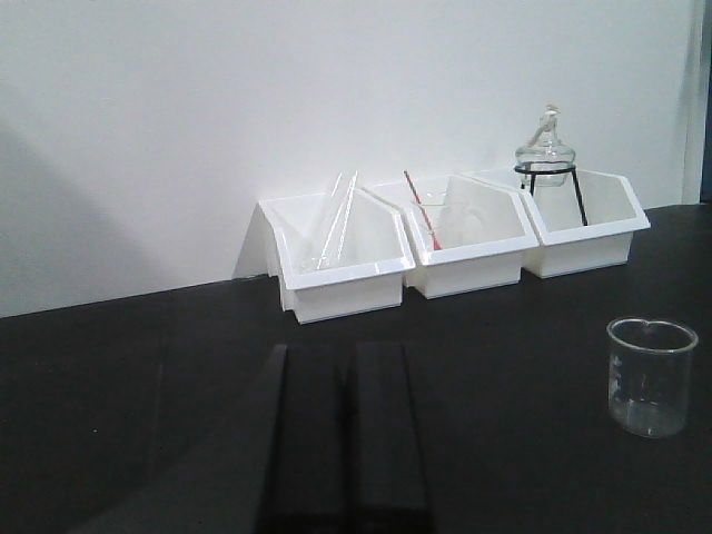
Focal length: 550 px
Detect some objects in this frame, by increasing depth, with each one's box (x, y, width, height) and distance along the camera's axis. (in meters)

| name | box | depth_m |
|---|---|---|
| clear glass beaker | [607, 317, 92, 121] | 0.377 |
| white plastic bin | [259, 190, 156, 134] | 0.703 |
| clear glass alcohol burner | [515, 105, 60, 81] | 0.738 |
| white plastic bin | [464, 168, 186, 110] | 0.741 |
| white plastic bin | [367, 176, 171, 122] | 0.751 |

